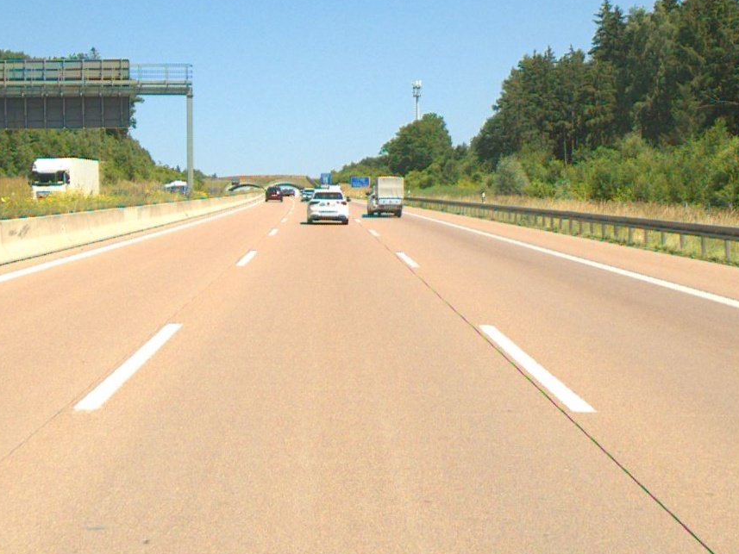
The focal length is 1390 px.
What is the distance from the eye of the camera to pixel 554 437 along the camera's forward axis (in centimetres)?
883

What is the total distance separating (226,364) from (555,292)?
9668 millimetres

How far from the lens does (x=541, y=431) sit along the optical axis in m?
8.97

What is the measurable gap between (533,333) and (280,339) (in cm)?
276

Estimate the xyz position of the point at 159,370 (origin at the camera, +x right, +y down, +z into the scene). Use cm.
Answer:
(-175, 75, 1169)

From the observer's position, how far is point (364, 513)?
6726mm

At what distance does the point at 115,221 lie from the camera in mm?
43136

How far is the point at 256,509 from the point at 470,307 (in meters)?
11.6

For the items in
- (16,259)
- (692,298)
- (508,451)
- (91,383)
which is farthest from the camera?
(16,259)

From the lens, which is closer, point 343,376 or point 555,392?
point 555,392

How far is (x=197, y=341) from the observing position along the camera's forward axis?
13.9 metres

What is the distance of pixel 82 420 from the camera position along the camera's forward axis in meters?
9.29

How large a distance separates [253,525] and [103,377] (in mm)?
5085

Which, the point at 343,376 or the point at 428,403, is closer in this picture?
the point at 428,403

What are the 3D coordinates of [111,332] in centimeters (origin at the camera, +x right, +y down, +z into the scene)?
(-273, 55, 1477)

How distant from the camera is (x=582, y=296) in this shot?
64.8 ft

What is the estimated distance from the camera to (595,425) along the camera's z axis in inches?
362

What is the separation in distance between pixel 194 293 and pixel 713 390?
1063 cm

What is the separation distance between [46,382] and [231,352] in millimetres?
2380

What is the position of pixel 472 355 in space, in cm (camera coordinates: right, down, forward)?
(95, 69, 1290)

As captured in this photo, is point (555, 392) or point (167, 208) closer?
point (555, 392)

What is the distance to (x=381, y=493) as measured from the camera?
7.13 meters

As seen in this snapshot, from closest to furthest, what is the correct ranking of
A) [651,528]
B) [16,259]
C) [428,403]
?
[651,528]
[428,403]
[16,259]
